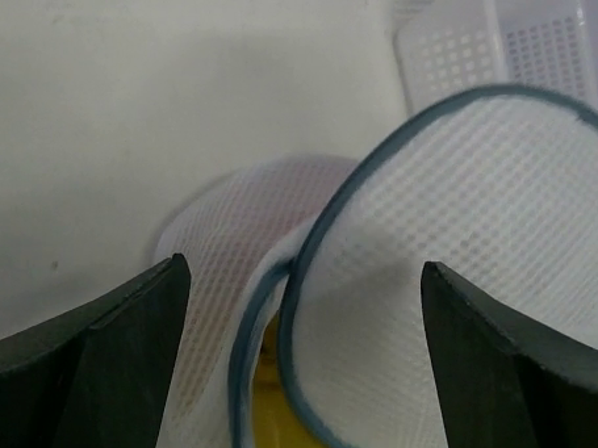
Q1. How far from the camera would you say pixel (x=513, y=326) is, in cm? Just the number.
A1. 9.3

Q2. For this image, is pixel (x=452, y=149) less than 9 cm away from the camera? (Y/N)
A2. N

Q3. Who's closer to the camera, pixel (x=302, y=338) or pixel (x=504, y=16)?
A3. pixel (x=302, y=338)

Q4. What's the camera depth reading for pixel (x=467, y=4), in cm? Just the number.
A4. 37.5

